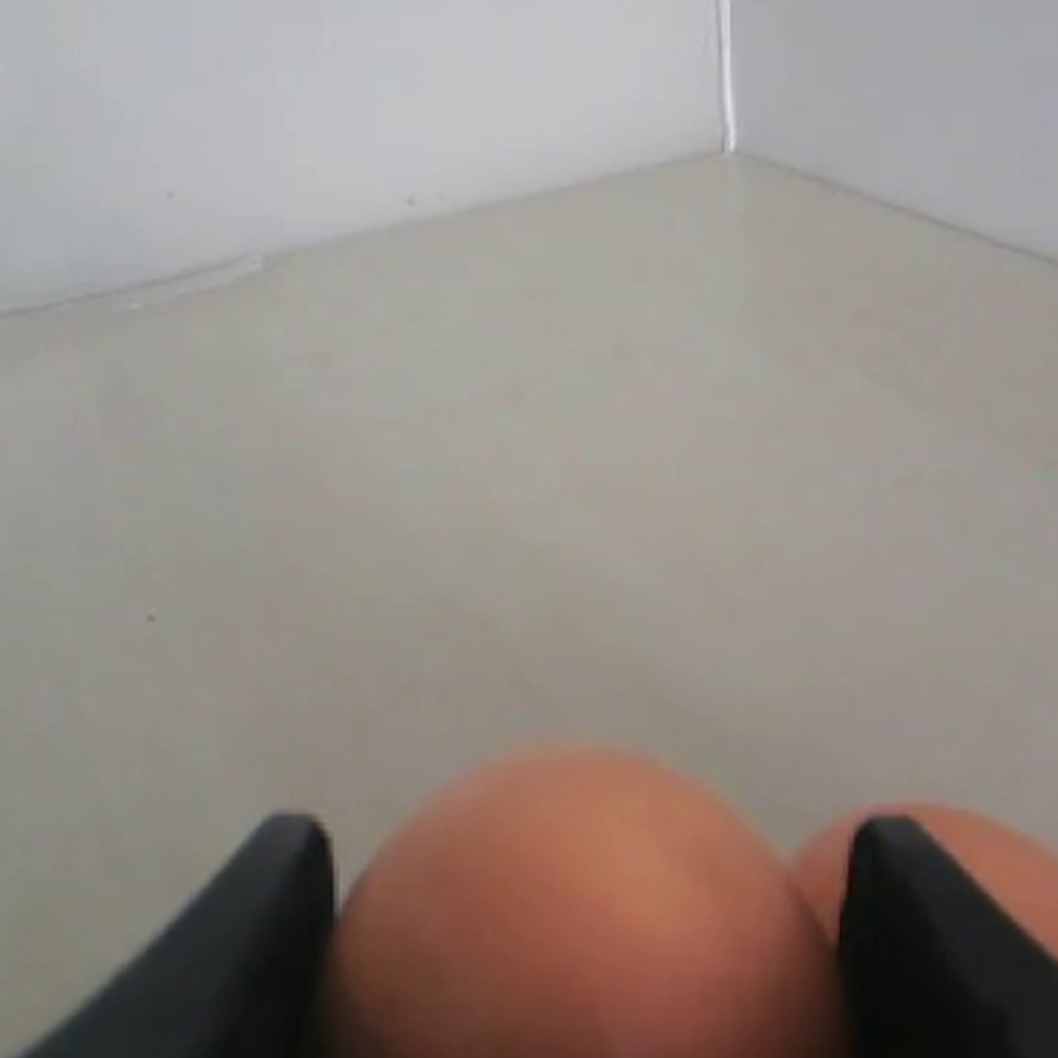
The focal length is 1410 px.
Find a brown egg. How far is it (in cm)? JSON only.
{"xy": [585, 1045], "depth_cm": 8.9}
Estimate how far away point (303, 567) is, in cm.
35.7
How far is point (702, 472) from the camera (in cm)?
38.0
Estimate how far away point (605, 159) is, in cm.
62.8
